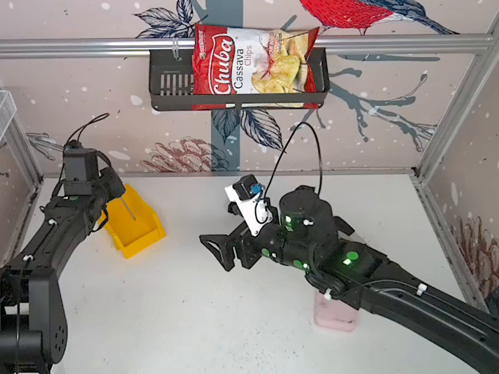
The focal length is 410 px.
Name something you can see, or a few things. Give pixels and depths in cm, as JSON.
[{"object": "red cassava chips bag", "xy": [249, 60], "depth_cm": 88.7}]
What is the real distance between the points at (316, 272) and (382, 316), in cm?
9.9
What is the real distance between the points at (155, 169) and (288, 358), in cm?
67.9
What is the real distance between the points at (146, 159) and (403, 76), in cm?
74.1
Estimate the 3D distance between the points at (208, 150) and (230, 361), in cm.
61.6
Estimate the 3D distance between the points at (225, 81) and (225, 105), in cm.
5.4
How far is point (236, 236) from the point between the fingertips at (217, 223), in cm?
9.7
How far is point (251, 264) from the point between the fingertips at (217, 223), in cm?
10.9
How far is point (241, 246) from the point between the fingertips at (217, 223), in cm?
11.1
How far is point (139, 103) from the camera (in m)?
1.093
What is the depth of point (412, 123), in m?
1.154
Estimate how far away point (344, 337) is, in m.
0.902
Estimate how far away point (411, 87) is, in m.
1.064
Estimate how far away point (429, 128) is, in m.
1.164
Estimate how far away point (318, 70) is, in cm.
94.1
